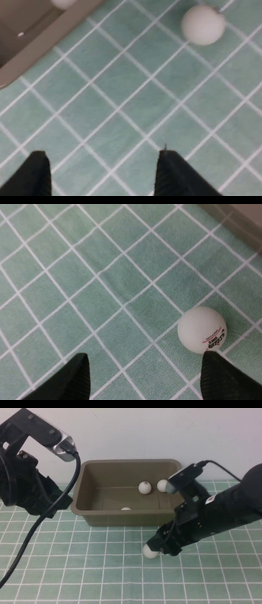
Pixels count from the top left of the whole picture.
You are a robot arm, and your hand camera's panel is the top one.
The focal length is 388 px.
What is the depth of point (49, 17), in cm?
40.2
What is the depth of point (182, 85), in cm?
37.9
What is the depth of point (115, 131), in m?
0.372
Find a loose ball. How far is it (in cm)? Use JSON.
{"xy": [203, 24], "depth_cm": 35.5}
